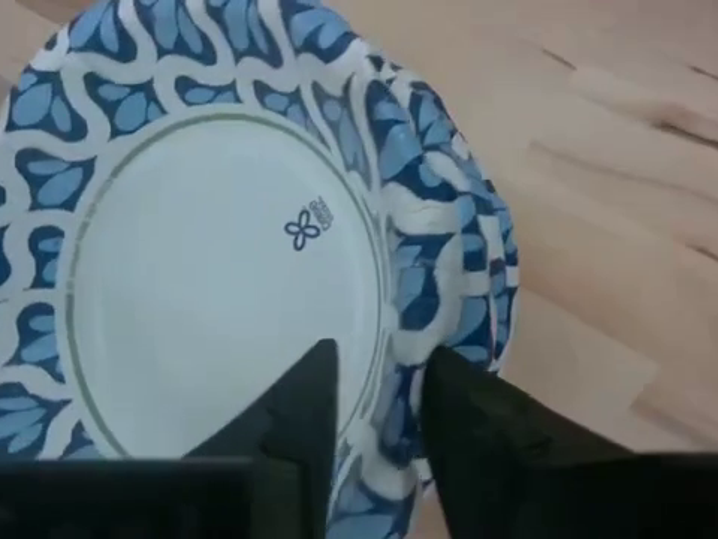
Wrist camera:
pixel (377,38) depth = 8.6 in
pixel (267,57) range from camera = 5.5 in
lens-to-pixel (667,369) distance = 7.6 in
distance pixel (47,144) to pixel (60,123) = 0.4 in
pixel (47,144) depth value = 6.4 in
Euclidean pixel (267,57)–pixel (377,38) = 3.7 in
